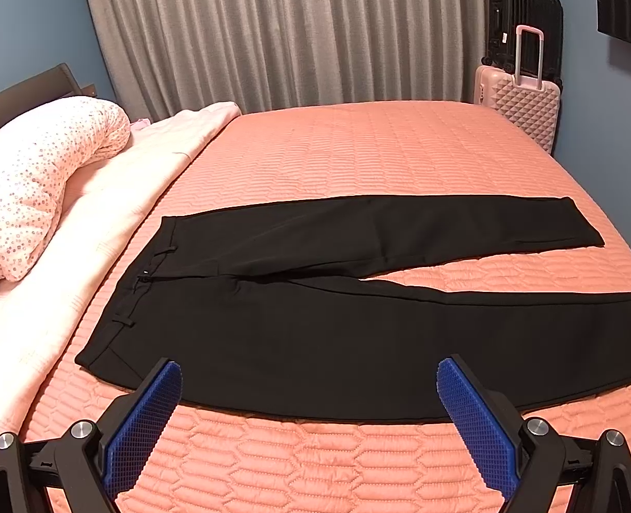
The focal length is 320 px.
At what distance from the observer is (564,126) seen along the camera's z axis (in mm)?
1202

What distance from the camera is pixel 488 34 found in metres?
1.190

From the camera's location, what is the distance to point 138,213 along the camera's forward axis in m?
0.694

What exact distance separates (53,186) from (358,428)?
92.1cm

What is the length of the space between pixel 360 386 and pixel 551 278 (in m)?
0.375

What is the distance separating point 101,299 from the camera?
1.693ft

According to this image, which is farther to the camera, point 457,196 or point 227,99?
point 227,99

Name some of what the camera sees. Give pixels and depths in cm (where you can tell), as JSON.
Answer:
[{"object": "pale pink blanket", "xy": [91, 234], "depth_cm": 62.4}, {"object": "pink quilted bed", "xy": [361, 156], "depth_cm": 81.7}, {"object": "floral pillow", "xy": [29, 188]}]

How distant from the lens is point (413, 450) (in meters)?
0.282

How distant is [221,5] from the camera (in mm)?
1325

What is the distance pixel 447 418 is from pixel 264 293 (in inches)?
12.17

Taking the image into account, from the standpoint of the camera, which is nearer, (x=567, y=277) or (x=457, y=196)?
(x=567, y=277)

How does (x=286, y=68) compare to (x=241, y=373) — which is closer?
(x=241, y=373)

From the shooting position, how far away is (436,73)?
1518 millimetres

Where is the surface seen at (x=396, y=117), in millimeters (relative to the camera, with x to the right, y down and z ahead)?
(295, -513, 1071)

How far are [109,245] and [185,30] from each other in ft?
5.268

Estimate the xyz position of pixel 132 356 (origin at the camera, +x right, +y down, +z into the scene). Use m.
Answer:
(-0.270, 0.144, 0.400)

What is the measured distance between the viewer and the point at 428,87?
5.178ft
